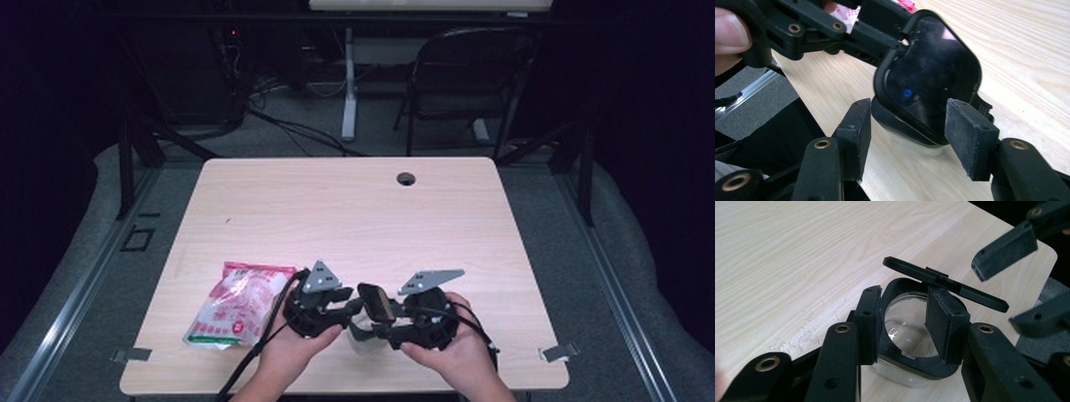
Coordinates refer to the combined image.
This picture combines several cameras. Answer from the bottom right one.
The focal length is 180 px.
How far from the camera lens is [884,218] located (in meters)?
0.338

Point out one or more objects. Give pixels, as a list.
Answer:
- clear jar (905,339)

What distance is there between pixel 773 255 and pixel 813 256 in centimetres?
5.5

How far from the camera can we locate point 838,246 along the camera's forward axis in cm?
28.7

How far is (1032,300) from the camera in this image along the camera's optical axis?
0.920 ft

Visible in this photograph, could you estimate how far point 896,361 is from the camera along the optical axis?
0.419 feet

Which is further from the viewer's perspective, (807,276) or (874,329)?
(807,276)

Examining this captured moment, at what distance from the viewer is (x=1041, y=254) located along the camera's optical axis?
0.343m

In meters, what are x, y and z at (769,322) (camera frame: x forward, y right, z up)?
(0.212, -0.145, -0.024)

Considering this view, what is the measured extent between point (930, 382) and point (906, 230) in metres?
0.252

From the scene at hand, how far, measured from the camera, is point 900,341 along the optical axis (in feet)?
0.720

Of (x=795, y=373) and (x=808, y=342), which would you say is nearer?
(x=795, y=373)

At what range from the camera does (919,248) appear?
308 millimetres

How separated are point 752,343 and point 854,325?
7.32 inches

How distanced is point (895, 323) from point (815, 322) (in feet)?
0.319

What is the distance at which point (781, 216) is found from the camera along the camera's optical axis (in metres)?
0.306

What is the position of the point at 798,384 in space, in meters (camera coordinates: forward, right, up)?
(0.062, -0.032, -0.028)

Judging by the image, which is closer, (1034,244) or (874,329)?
(874,329)
